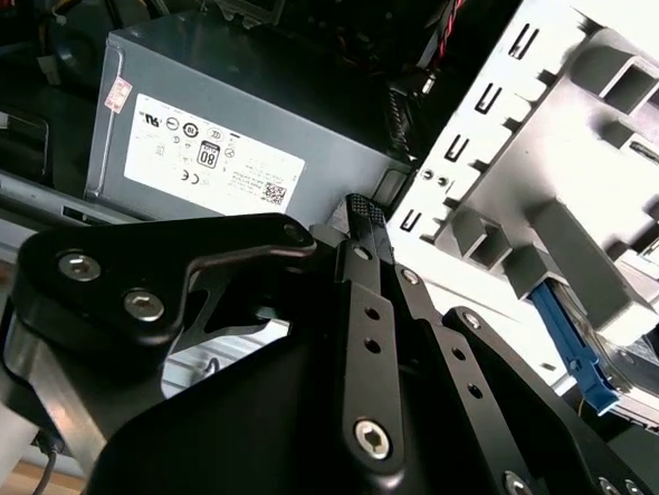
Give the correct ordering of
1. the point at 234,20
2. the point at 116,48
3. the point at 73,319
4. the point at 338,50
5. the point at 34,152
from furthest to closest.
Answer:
the point at 338,50 → the point at 234,20 → the point at 34,152 → the point at 116,48 → the point at 73,319

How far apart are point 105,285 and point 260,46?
0.224 m

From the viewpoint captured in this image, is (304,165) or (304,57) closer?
(304,165)

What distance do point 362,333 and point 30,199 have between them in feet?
0.643

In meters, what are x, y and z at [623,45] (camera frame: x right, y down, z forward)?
(0.203, -0.139, 0.302)

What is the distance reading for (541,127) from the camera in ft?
1.115

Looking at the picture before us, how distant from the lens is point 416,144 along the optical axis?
0.228 m

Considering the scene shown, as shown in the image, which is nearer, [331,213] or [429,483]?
[429,483]

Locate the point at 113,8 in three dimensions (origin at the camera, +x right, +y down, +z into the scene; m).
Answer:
(-0.149, -0.165, 0.304)

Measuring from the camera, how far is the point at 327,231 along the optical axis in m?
0.138

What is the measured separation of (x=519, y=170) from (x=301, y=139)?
234 mm

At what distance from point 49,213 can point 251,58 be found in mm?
127

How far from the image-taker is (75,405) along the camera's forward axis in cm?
6.5

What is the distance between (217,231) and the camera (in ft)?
0.326

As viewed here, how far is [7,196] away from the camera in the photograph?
0.208 metres

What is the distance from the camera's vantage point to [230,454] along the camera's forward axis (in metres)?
0.060

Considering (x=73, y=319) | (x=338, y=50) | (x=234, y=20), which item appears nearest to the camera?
(x=73, y=319)

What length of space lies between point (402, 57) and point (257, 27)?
9.8cm

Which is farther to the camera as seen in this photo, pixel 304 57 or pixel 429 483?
pixel 304 57

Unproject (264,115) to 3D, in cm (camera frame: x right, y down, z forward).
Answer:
(-2.8, -5.7, 19.2)

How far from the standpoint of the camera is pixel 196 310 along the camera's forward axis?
9.3cm

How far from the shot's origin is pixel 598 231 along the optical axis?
1.263 feet

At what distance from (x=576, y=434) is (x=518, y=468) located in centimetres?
2.6
